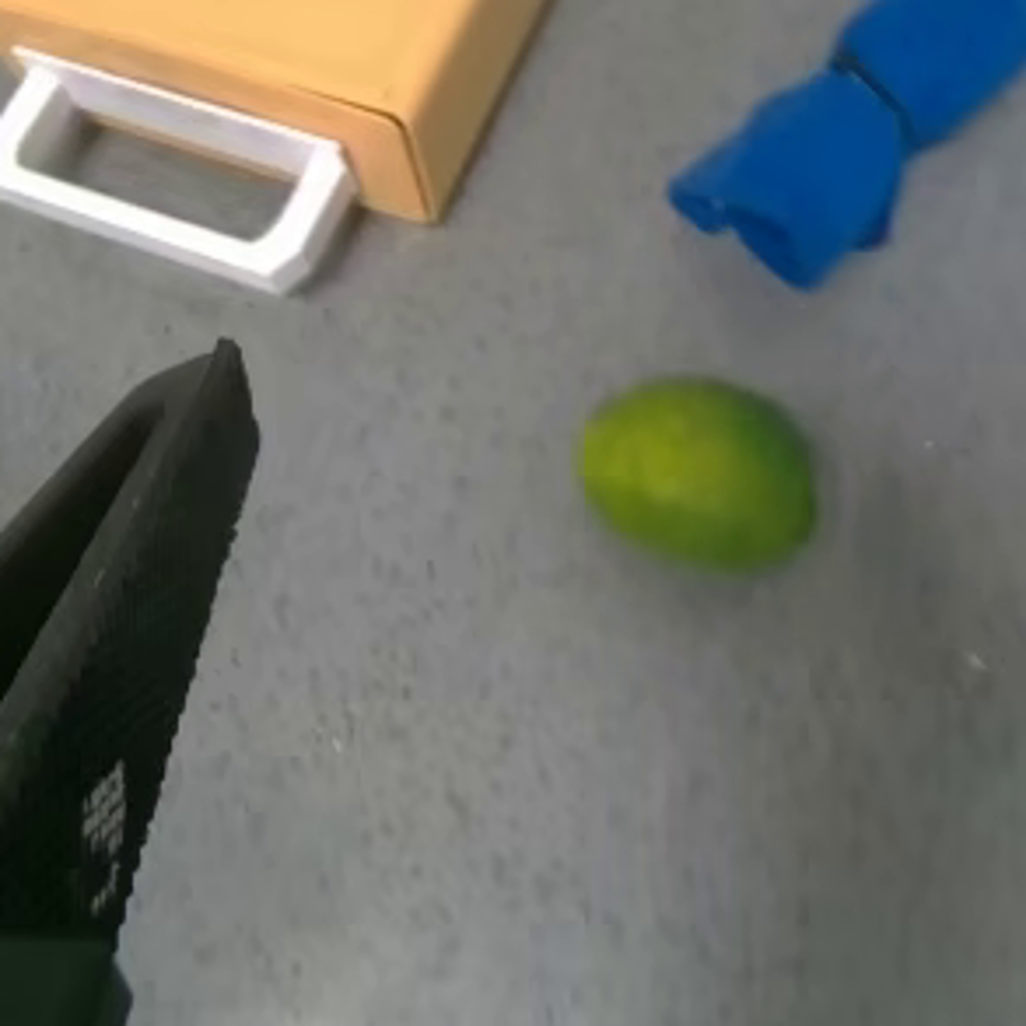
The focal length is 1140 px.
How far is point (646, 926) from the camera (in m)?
0.37
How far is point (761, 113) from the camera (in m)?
0.44
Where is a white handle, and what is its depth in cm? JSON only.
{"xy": [68, 89], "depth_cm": 46.6}
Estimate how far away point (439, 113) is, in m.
0.43
